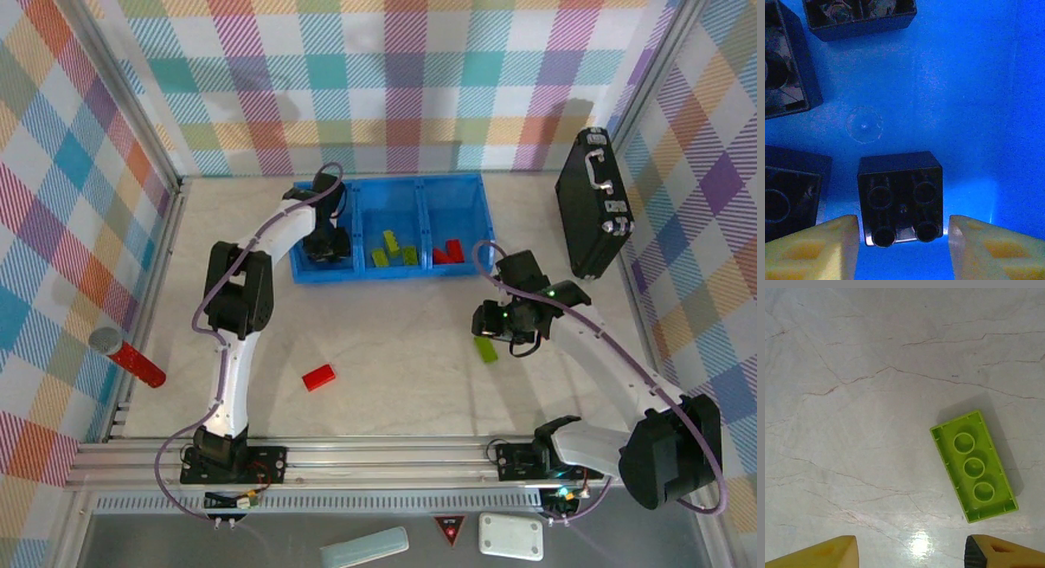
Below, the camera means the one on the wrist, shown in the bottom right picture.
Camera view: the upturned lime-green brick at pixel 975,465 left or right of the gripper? Right, I think.
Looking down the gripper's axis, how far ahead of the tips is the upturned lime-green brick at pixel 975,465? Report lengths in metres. Close to 0.086 m.
